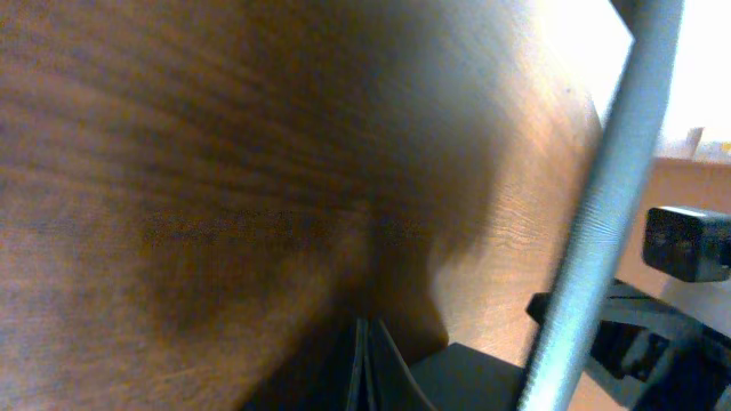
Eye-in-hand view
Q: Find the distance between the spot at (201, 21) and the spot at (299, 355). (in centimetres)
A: 12.7
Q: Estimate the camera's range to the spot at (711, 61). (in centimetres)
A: 42.8
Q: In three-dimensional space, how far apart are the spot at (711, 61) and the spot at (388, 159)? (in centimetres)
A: 48.4
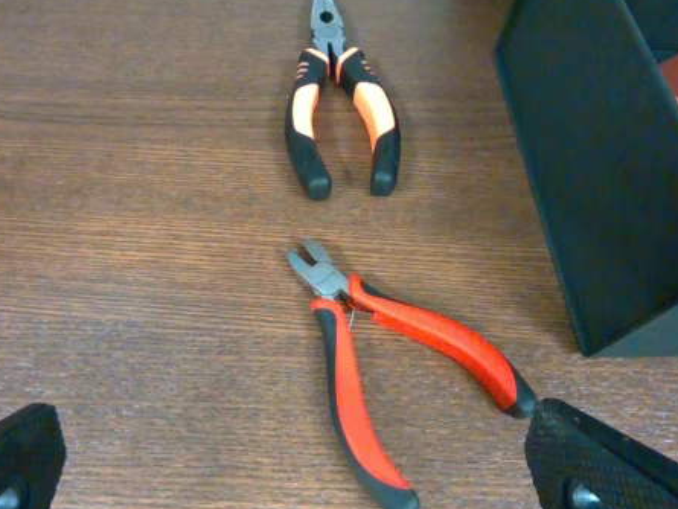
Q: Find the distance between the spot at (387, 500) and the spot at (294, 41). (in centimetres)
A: 24.4
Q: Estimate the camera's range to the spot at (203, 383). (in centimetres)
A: 18.8
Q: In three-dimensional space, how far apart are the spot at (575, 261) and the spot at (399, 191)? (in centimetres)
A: 8.0
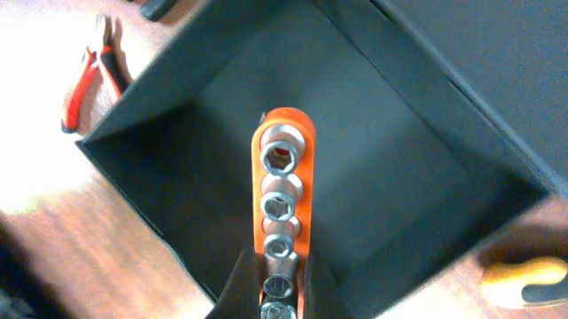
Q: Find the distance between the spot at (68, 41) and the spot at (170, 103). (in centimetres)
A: 14.3
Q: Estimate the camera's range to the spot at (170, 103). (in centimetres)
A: 22.1
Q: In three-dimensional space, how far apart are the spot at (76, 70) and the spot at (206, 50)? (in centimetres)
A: 16.1
